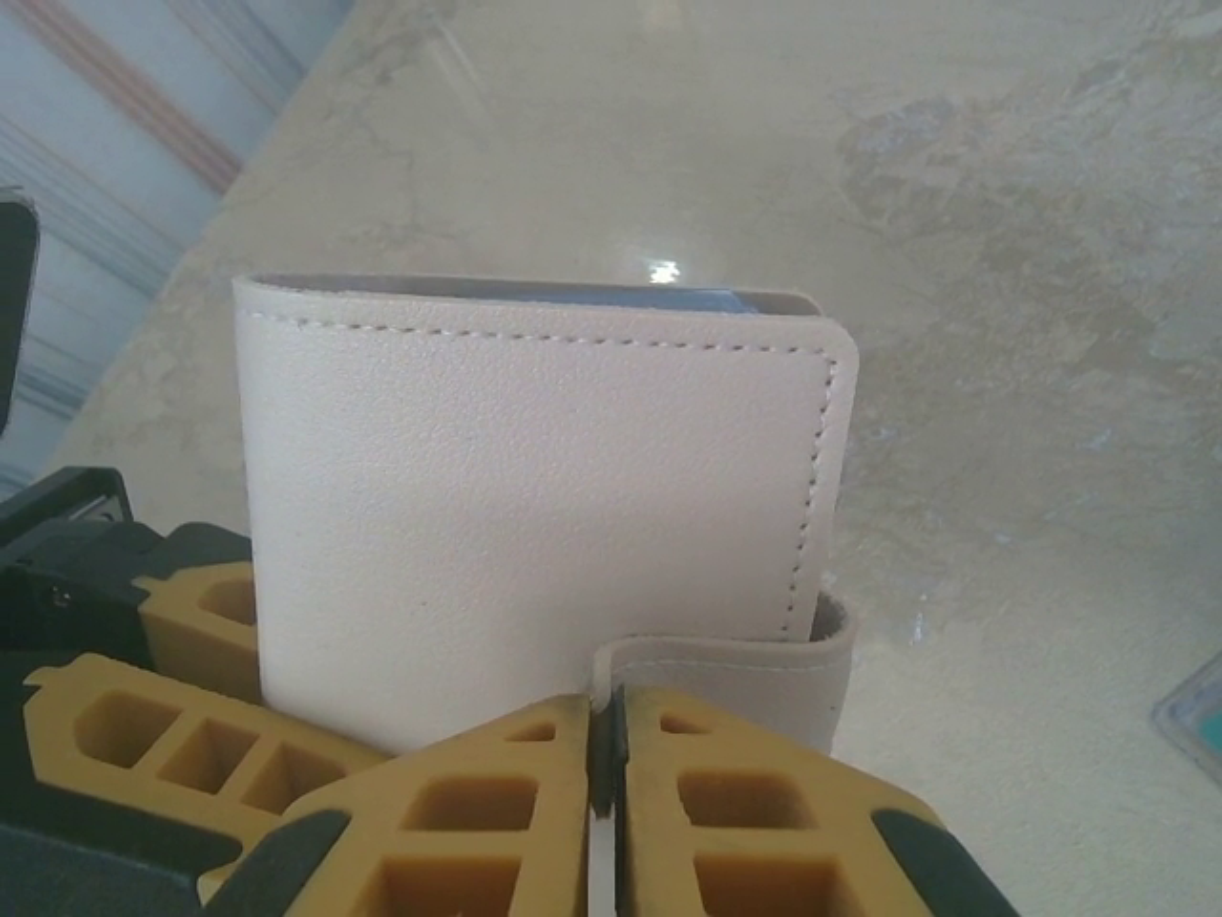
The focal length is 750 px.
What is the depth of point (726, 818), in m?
0.073
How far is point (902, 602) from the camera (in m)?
0.287
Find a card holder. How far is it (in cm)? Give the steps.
Pixel: (527, 491)
Opposite edges: (251, 512), (831, 516)
Span in pixels = √((831 - 251)² + (516 - 512)²) = 580 px
Physical span ≈ 7.3 cm
Depth = focal length · physical span / span in pixels = 750 · 7.3 / 580 = 9.4 cm
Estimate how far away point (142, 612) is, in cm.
11.3
